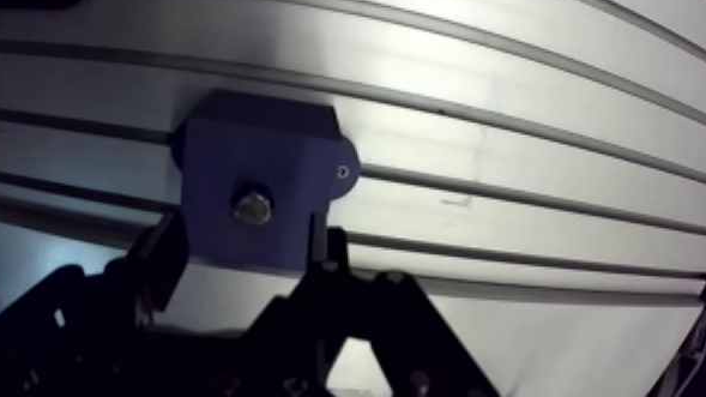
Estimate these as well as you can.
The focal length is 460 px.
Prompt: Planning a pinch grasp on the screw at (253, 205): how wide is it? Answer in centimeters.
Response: 1.6

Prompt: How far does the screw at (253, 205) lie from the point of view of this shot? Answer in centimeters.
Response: 21.4

